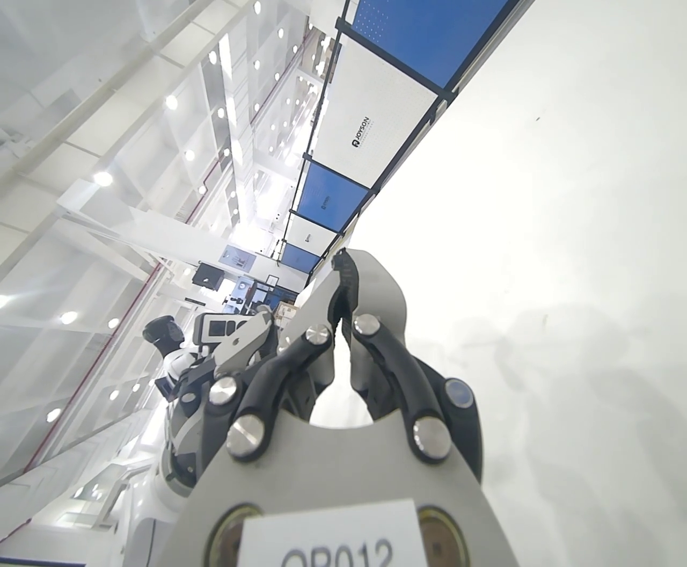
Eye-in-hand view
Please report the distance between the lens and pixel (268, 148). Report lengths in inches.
Approximately 223.3 inches
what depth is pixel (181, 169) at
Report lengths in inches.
Approximately 185.7 inches
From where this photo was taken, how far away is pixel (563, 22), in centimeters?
Approximately 21.9 centimeters
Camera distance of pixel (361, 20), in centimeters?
Approximately 173.8 centimeters
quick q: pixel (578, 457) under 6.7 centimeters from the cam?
No
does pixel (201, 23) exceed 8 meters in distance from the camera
No
